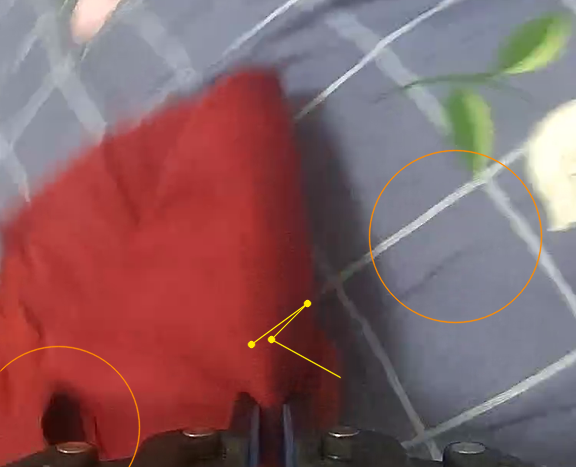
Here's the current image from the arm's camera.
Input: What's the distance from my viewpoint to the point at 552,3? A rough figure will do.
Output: ~17 centimeters
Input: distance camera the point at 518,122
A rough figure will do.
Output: ~17 centimeters
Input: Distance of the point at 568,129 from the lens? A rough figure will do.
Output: ~16 centimeters
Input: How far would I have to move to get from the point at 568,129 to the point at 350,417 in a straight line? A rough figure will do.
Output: ~12 centimeters
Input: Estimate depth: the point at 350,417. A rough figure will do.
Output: ~19 centimeters
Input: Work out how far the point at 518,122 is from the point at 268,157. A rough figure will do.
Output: ~8 centimeters
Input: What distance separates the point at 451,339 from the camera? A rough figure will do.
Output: ~18 centimeters
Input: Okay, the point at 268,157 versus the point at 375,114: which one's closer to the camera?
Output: The point at 268,157
